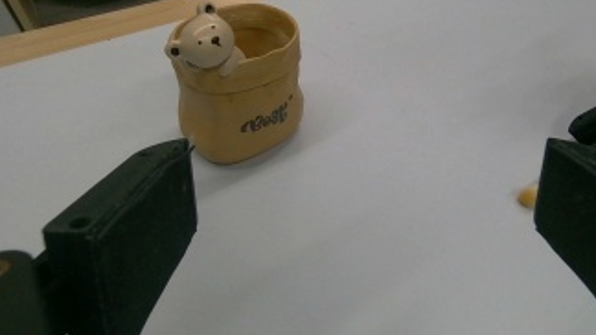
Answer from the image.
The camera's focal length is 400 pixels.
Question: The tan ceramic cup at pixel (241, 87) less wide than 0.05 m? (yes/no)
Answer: No

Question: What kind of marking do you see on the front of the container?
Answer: There is dark, stylized lettering on its front.

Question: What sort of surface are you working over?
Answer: I'm over a smooth, plain, whitish-grey tabletop.

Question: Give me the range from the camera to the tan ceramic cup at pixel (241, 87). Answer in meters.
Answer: Somewhere near 0.226 m.

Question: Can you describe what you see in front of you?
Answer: A tan, sack-shaped pot with a small bear figure peeking over its rim stands on a pale tabletop. My two dark gripper fingers reach in from the left and right sides. A small yellowish object is partly hidden beside the right finger.

